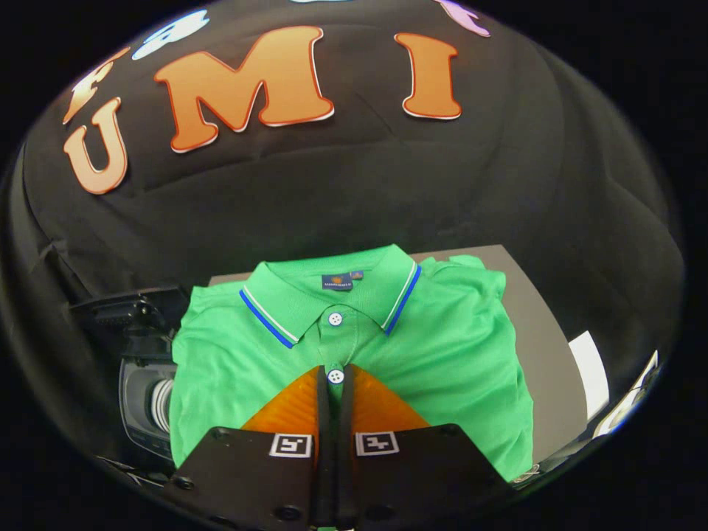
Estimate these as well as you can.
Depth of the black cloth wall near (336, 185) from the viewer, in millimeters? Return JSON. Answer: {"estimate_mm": 545}
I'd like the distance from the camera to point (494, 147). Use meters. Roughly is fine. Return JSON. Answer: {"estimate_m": 0.50}
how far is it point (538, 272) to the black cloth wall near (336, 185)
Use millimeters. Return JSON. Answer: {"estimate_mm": 1071}
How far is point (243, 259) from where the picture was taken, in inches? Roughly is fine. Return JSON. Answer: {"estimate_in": 25}
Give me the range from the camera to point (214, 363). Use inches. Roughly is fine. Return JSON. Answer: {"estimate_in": 6}
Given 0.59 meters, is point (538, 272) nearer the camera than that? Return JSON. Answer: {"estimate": false}
